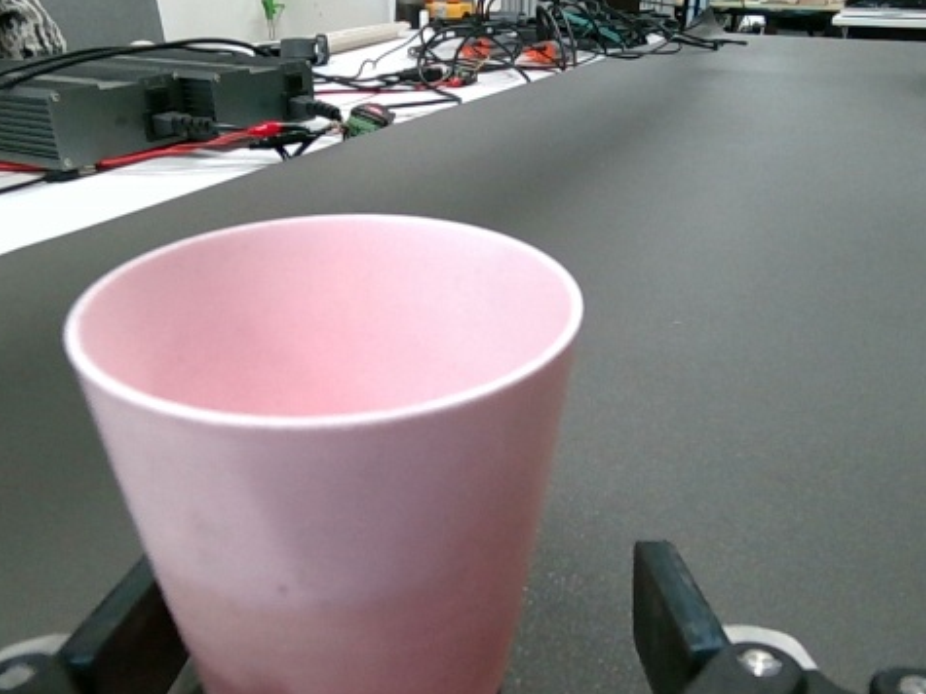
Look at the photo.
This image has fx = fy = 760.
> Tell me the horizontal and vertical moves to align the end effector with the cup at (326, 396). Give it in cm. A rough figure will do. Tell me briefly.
Roughly 2 cm left and 4 cm up.
